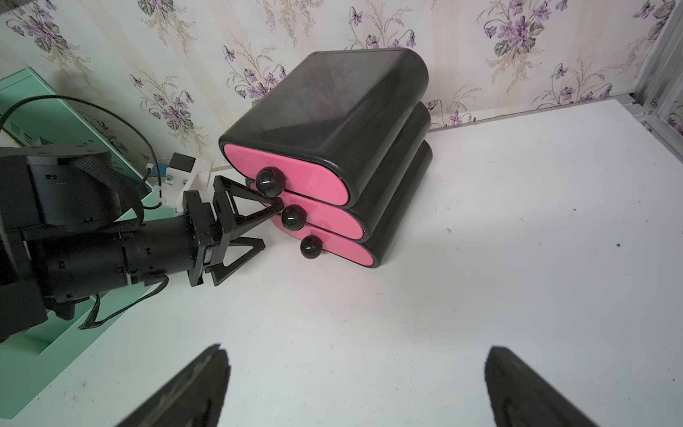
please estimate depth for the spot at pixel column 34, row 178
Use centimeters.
20.6 centimeters
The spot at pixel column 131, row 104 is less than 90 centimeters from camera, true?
yes
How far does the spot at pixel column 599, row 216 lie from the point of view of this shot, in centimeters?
32.0 centimeters
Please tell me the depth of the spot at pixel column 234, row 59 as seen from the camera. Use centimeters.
48.9 centimeters
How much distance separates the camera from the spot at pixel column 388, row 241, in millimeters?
352 millimeters
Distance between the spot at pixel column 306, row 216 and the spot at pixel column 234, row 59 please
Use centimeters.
33.8 centimeters
